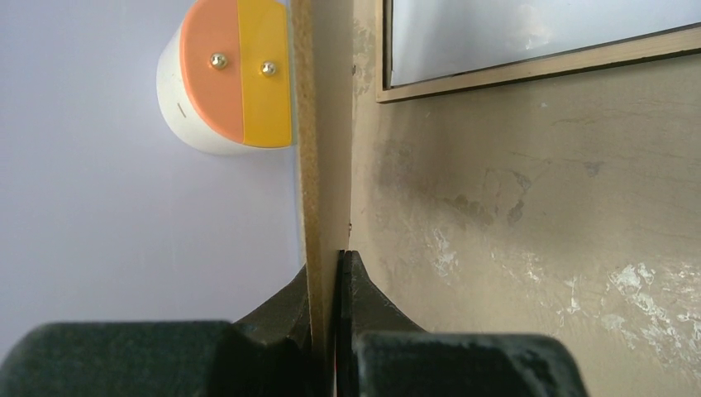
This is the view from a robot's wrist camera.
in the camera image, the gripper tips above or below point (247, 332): above
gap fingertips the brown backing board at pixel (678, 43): 355 millimeters
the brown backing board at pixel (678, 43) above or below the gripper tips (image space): above
